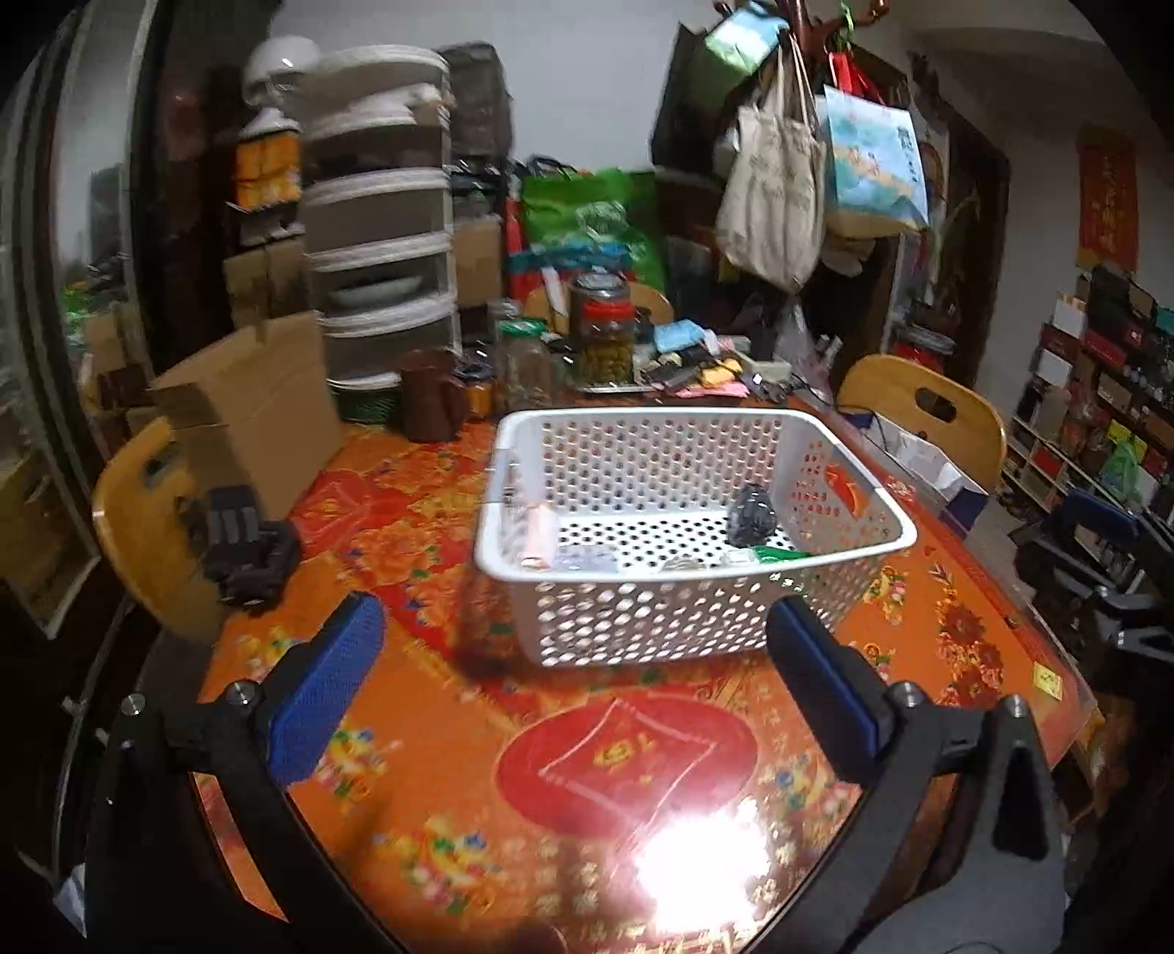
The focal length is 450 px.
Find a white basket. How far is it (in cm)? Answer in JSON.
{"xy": [637, 481], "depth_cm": 44.7}
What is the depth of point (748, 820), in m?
0.21
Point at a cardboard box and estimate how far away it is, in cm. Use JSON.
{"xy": [250, 412], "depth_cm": 38.3}
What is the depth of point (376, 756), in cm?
24.5
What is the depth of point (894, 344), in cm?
182.8
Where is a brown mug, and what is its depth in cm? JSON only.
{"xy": [434, 405], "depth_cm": 58.1}
